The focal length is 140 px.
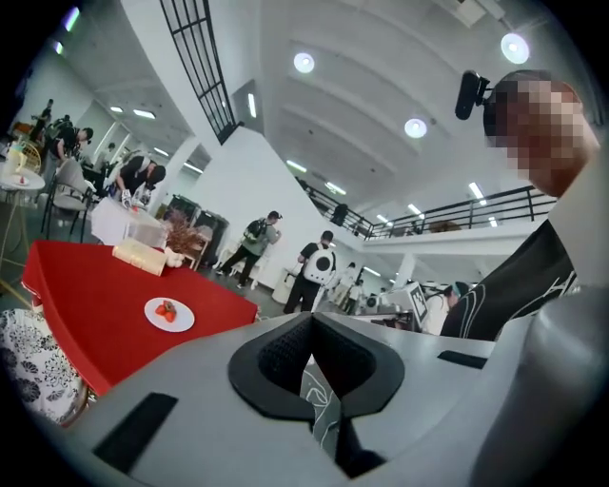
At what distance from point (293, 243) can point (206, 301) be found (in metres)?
2.955

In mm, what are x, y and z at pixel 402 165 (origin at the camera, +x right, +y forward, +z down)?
(3347, 4271, -2718)

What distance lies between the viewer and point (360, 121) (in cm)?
367.8

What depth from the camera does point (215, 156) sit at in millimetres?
3120

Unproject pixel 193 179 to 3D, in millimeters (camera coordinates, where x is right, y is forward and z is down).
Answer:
(-4184, 4205, -2291)

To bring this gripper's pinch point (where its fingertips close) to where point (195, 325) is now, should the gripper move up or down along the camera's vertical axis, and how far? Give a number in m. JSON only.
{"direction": "down", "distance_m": 0.207}

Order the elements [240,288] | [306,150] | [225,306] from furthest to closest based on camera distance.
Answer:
[306,150], [240,288], [225,306]

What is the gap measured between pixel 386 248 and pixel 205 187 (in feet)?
17.493

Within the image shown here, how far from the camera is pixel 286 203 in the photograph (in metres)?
3.489

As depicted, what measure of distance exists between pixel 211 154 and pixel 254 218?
216.7 cm

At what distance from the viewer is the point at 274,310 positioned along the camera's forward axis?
2395 mm

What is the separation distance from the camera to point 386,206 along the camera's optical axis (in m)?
6.038

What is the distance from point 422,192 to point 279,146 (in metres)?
6.381

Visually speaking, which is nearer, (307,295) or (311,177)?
(307,295)

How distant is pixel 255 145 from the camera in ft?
11.076

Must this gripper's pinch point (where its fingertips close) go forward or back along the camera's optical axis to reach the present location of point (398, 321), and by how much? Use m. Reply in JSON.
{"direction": "forward", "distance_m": 0.071}

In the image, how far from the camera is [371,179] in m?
5.574

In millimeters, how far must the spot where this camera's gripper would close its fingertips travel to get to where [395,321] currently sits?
158

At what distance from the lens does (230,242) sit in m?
2.967

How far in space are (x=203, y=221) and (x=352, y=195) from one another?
21.239 feet

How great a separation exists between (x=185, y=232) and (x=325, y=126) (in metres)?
5.763

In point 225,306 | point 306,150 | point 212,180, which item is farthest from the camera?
point 306,150

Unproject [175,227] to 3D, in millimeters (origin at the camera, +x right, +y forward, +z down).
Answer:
(-612, 525, -65)

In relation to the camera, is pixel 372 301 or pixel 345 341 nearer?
pixel 345 341

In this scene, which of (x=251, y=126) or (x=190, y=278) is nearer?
(x=190, y=278)

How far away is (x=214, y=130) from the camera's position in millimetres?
2726

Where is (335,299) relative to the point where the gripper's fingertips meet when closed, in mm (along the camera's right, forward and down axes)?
(980, 4881, 2038)
